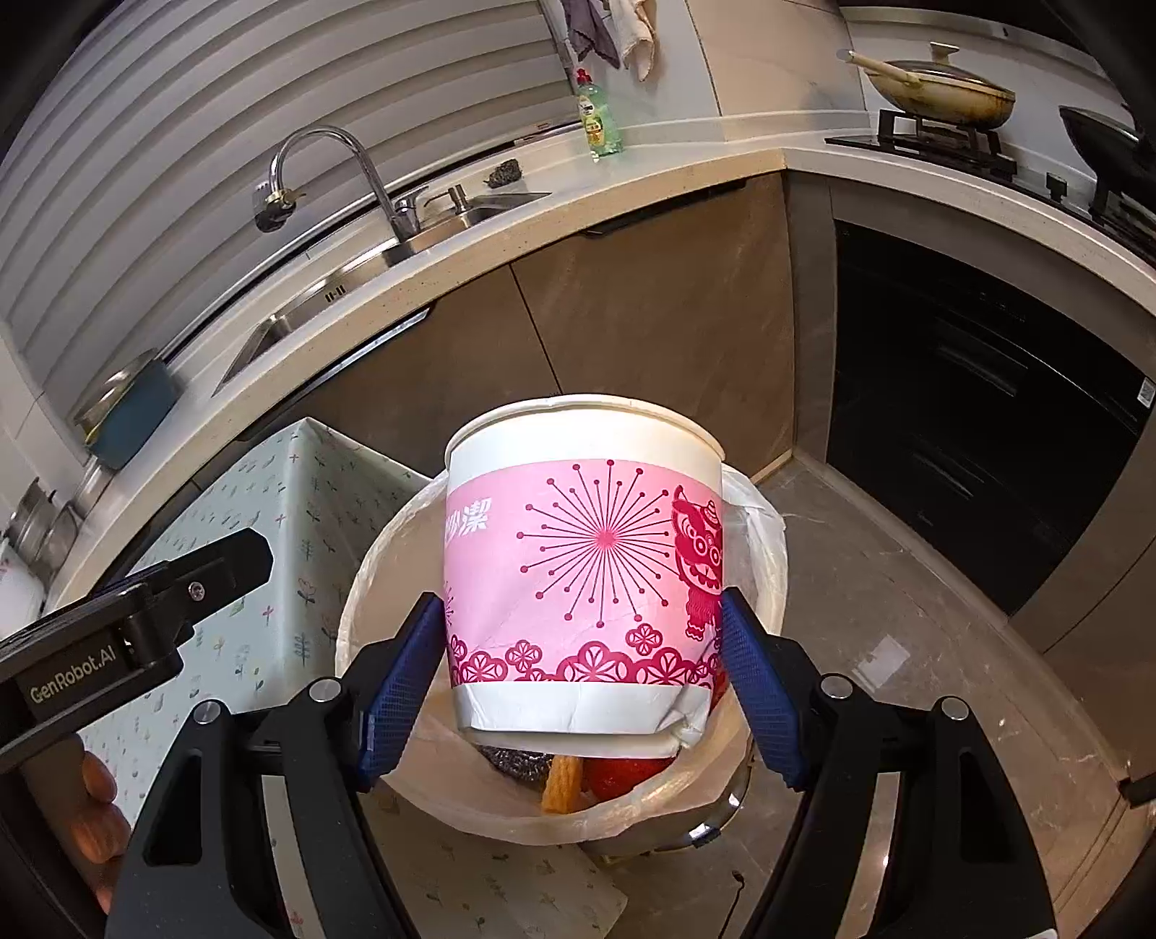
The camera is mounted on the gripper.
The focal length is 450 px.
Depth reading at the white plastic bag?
188 mm.

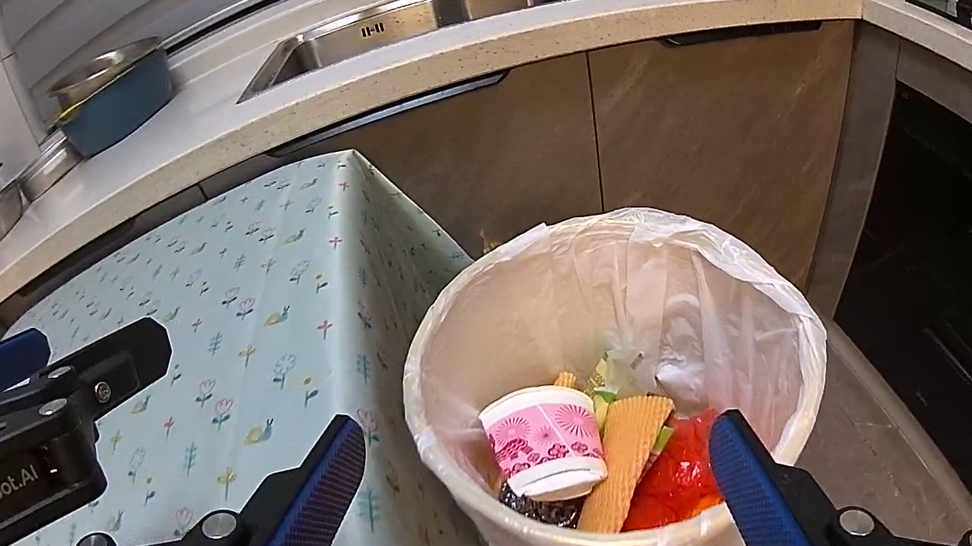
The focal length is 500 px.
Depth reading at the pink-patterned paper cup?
346 mm.

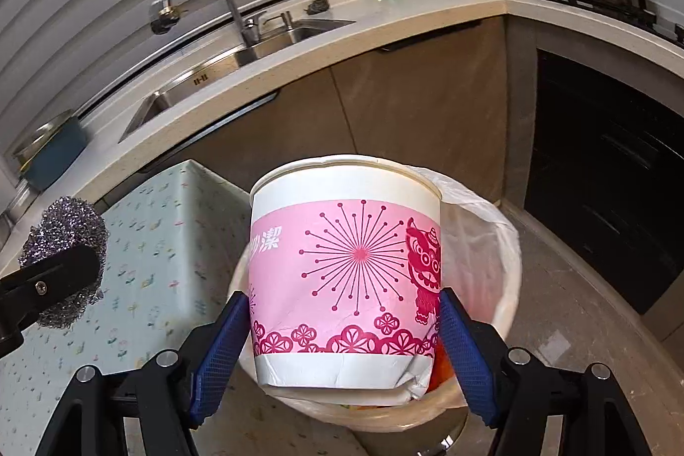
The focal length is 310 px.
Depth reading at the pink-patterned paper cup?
105 mm.

